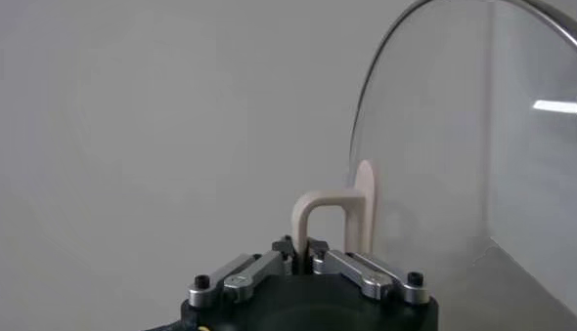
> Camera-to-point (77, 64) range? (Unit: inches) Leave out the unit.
23.3
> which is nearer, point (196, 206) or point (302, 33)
point (302, 33)
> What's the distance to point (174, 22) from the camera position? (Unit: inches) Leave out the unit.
22.1
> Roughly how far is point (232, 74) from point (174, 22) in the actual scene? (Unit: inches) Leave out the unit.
5.3
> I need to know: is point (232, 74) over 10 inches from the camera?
yes
